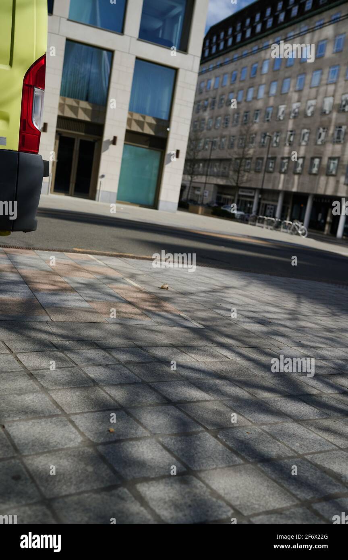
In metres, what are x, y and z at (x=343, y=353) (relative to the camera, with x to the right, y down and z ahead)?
(1.68, 0.73, 5.30)

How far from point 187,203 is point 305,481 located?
50350 mm

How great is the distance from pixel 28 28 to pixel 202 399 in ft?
10.4

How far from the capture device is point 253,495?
2432 mm

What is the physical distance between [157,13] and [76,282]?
2672 centimetres

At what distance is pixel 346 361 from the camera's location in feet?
16.6

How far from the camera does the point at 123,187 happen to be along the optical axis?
30.7 meters

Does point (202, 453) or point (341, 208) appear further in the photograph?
point (341, 208)

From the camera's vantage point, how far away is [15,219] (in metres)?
4.50

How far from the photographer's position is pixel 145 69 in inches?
1161

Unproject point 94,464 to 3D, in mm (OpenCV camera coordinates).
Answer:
(-364, 848, 2463)

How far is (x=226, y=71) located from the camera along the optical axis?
74.8 m

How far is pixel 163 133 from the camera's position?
30594 mm

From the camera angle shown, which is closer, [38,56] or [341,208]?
[38,56]

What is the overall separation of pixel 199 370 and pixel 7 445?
180cm

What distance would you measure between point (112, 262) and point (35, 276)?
2274 millimetres

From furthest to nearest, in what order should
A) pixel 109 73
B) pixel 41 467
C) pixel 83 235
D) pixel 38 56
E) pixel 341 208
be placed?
pixel 341 208 → pixel 109 73 → pixel 83 235 → pixel 38 56 → pixel 41 467

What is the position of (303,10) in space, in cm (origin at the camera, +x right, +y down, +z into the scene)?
(1455, -3015, 5994)

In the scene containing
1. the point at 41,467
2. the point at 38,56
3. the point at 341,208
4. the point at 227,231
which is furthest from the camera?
the point at 341,208

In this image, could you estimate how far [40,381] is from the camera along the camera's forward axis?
329 centimetres

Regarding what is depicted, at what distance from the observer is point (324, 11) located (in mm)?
55844

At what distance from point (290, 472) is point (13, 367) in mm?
1829

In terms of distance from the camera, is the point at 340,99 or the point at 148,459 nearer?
the point at 148,459
